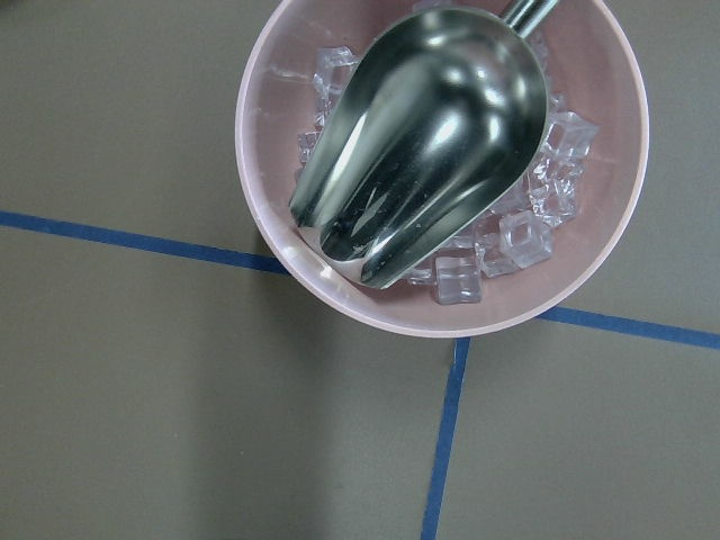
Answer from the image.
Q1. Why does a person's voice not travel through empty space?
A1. Sound needs a material such as air or water to travel through, and empty space has almost none.

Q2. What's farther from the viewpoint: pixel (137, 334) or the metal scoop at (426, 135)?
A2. Pixel (137, 334)

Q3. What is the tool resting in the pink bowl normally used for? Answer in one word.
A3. Scooping

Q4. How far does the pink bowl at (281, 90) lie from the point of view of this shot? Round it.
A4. 29 cm

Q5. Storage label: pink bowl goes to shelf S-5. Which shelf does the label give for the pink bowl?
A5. The label says the pink bowl goes to shelf S-5.

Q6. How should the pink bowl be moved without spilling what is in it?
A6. Hold it firmly by its sides and keep it level while moving it slowly.

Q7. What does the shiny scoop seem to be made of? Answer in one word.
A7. Metal

